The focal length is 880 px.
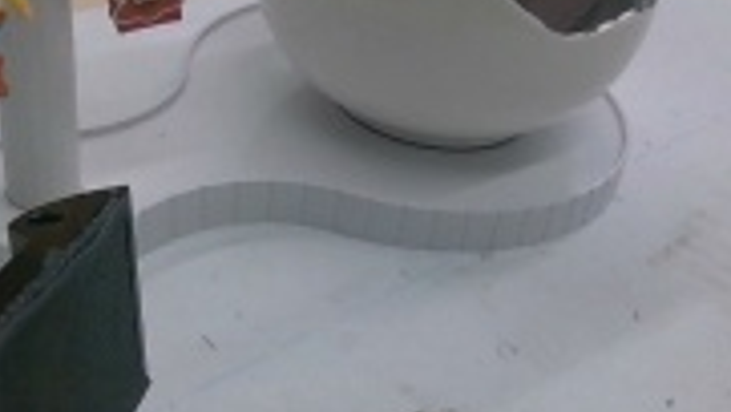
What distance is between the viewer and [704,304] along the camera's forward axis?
0.274 m

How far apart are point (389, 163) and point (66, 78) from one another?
0.107 m

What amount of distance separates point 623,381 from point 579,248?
6.0cm

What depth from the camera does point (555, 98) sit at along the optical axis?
0.273 m

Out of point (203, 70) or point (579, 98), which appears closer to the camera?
point (579, 98)

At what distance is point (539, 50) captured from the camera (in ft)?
0.837

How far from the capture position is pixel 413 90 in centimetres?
26.8

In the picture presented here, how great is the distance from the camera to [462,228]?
0.274 meters

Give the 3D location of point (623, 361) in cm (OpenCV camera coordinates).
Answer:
(7.3, 4.4, 24.6)

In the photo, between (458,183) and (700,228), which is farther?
(700,228)

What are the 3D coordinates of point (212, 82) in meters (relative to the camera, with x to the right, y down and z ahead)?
(-0.055, -0.044, 0.317)

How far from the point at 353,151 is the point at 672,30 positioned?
25.4cm

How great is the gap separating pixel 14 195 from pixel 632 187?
8.42 inches

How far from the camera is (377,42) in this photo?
0.851ft

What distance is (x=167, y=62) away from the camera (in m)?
0.325

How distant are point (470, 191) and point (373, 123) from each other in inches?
1.56

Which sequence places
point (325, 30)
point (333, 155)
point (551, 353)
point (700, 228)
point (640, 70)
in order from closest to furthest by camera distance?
1. point (551, 353)
2. point (325, 30)
3. point (333, 155)
4. point (700, 228)
5. point (640, 70)

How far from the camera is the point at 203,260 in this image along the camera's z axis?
0.254 m

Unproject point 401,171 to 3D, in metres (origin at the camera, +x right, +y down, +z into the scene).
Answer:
(0.012, -0.011, 0.286)

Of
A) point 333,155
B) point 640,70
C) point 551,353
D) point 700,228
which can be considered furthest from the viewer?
point 640,70

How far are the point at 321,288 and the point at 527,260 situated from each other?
7.0 cm

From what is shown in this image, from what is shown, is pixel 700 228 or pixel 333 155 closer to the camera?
pixel 333 155

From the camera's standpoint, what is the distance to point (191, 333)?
230 millimetres
